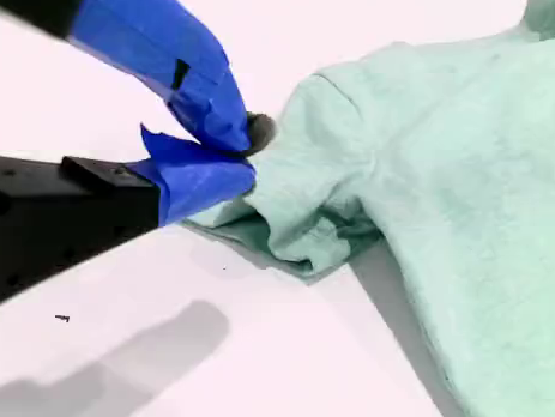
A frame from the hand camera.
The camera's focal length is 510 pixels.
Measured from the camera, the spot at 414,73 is 23.0 centimetres away.
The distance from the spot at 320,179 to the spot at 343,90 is 7.0 centimetres.
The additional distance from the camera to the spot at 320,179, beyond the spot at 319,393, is 3.8 centimetres.
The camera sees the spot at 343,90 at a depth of 22.3 centimetres.
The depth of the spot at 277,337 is 14.8 centimetres.
